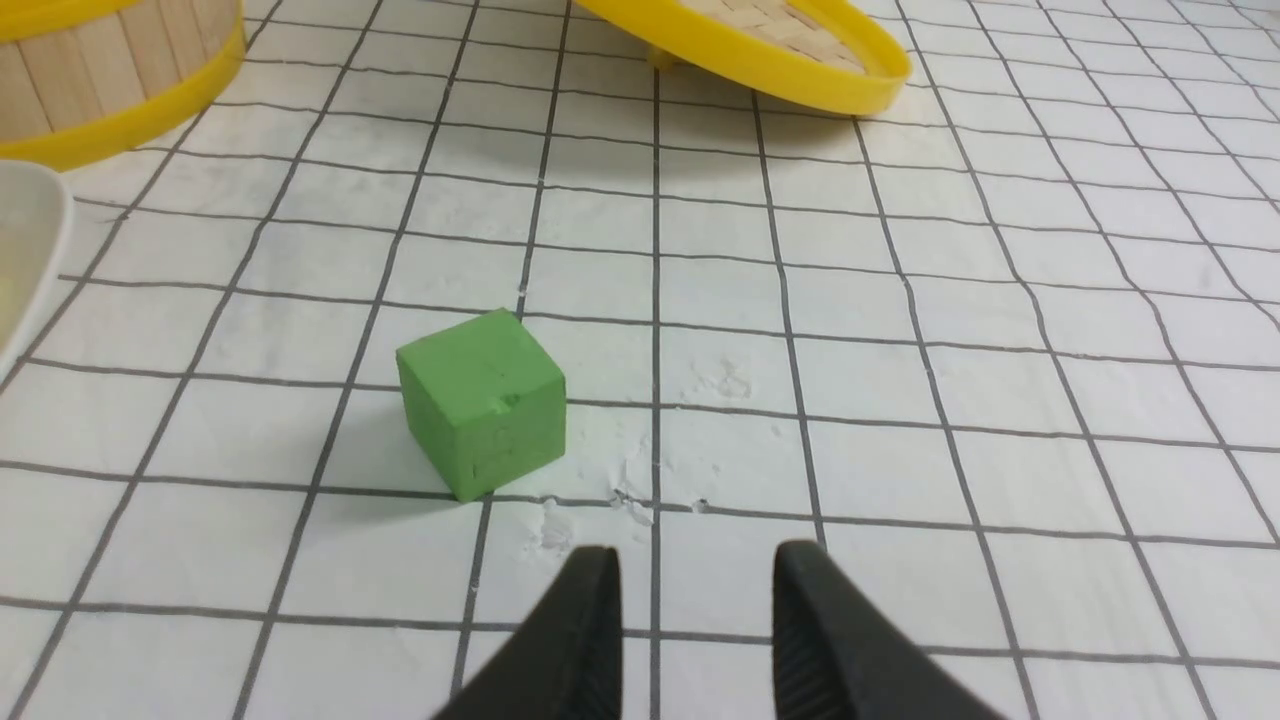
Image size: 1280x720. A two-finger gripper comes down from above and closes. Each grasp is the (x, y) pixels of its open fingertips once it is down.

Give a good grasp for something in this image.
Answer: [[376, 485], [593, 394]]

